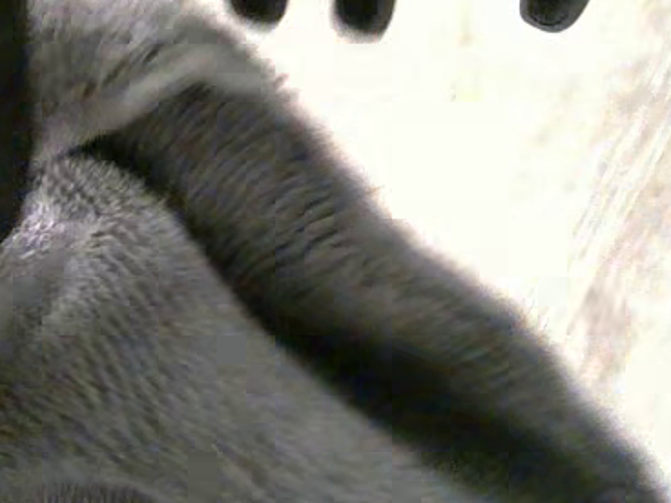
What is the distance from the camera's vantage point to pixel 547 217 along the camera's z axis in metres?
0.56

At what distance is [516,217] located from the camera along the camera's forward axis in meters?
0.57

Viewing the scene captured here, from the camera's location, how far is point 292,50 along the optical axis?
731 mm

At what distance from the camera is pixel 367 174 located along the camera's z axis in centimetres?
66.1

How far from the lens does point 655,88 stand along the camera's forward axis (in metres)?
0.52

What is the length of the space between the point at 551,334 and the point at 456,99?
0.678ft

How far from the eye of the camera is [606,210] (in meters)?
0.53

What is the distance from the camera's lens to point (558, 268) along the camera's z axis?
55.2cm

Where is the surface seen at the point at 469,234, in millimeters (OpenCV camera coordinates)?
(108, -15, 597)

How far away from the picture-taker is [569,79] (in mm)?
556

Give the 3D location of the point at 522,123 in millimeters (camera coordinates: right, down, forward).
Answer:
(147, -102, 577)

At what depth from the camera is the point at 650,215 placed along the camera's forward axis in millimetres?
517

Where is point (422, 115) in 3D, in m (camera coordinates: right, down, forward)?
(0.075, -0.120, 0.633)

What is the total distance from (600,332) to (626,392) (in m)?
0.04
